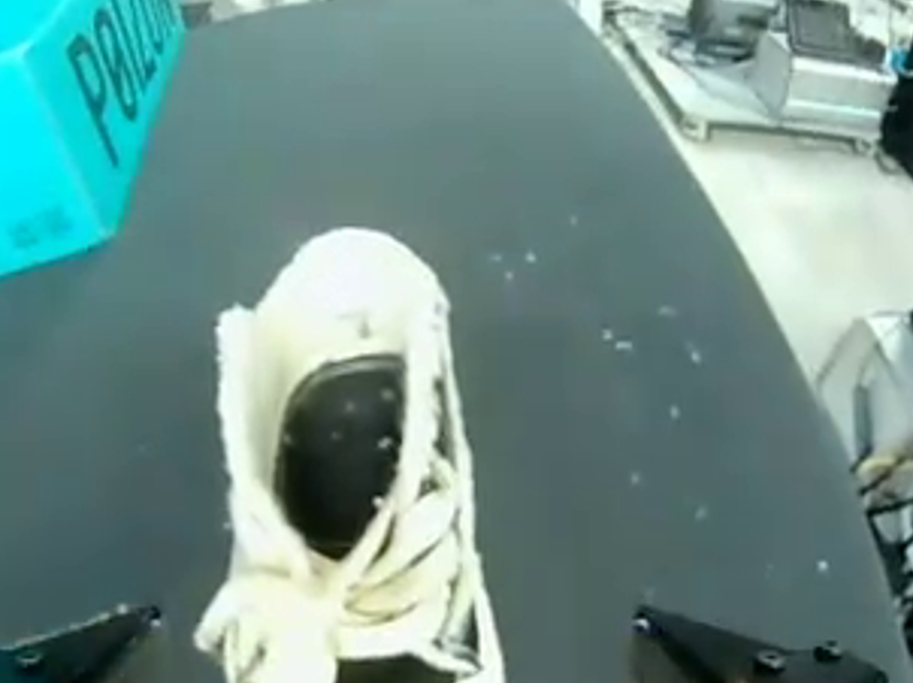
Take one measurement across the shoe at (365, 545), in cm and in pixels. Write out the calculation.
Real size ≈ 7.4 cm
Edge pixels: (232, 566), (474, 528)
Size in pixels = √((474 − 232)² + (566 − 528)²) = 245 px
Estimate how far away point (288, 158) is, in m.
0.44
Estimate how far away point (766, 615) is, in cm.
22.8
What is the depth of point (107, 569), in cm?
26.7
